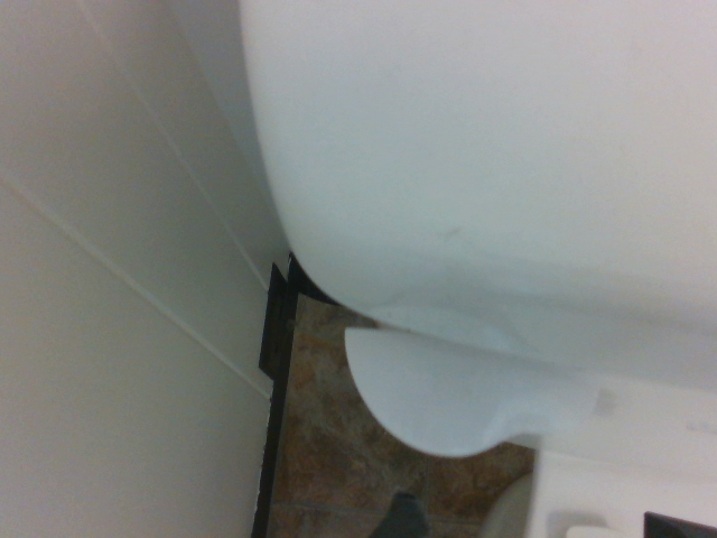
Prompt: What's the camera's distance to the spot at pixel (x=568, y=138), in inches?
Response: 5.5 inches.

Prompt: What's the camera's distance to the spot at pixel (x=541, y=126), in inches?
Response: 5.5 inches.

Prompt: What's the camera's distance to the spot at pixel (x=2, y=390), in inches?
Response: 11.0 inches.

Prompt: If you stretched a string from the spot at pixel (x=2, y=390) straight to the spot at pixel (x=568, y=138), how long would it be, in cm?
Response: 24.6 centimetres.

